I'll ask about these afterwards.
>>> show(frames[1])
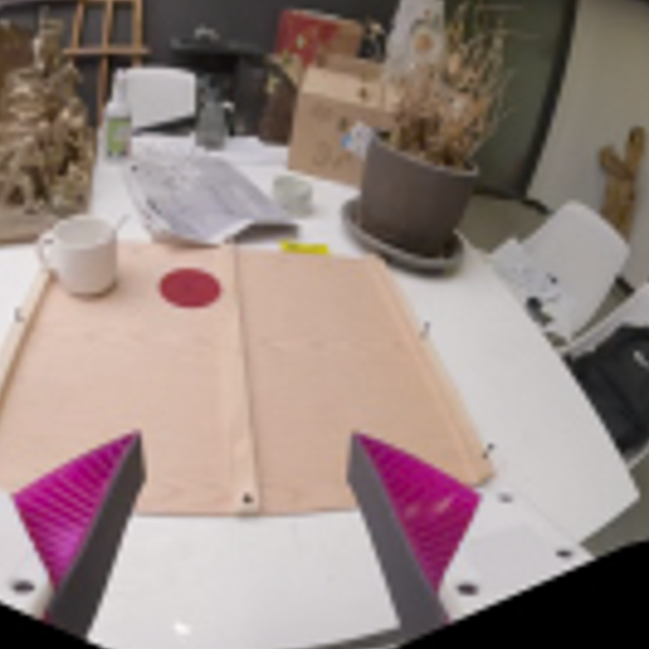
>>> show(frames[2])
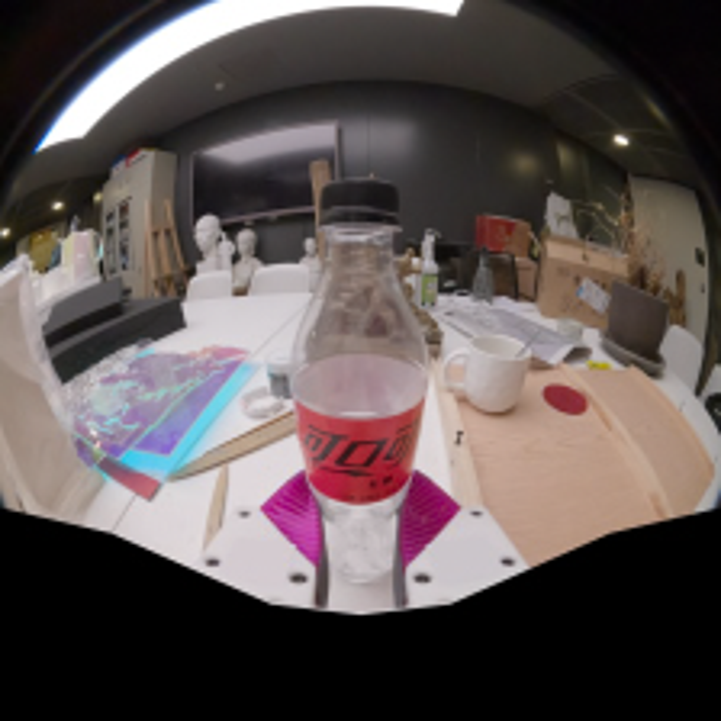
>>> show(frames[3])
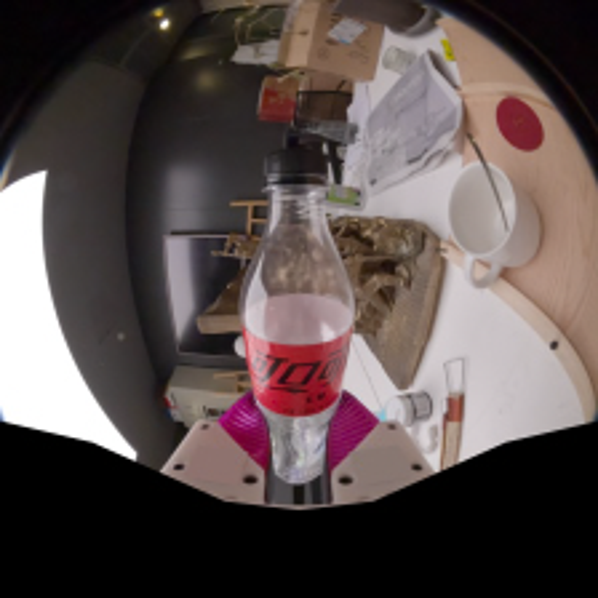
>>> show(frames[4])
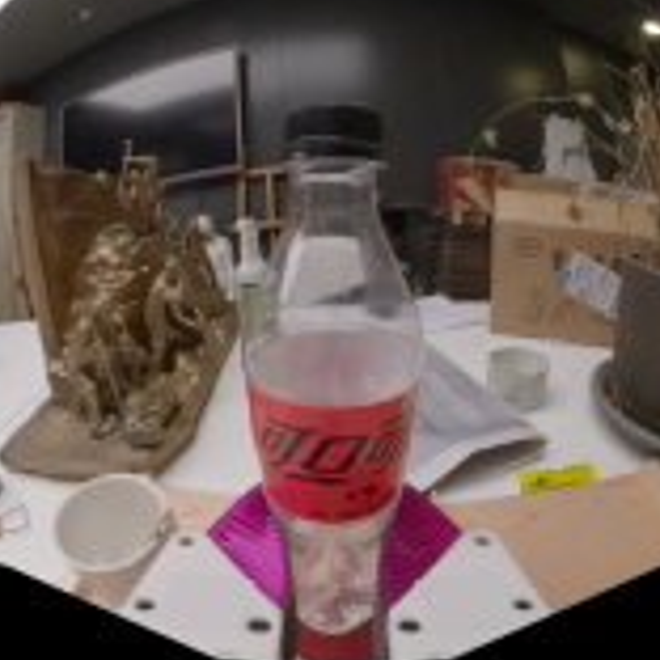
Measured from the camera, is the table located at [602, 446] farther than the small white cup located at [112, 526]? yes
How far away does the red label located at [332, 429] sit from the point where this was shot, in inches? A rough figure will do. 3 inches
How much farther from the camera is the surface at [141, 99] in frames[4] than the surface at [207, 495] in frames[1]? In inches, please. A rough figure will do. 58 inches
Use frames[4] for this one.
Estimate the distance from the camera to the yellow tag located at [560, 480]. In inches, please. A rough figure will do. 11 inches
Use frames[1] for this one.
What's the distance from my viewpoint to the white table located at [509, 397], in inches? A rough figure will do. 23 inches
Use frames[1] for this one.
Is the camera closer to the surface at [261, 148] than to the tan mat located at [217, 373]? no
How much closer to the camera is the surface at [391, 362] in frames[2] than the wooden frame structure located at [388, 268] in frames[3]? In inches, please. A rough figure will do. 12 inches
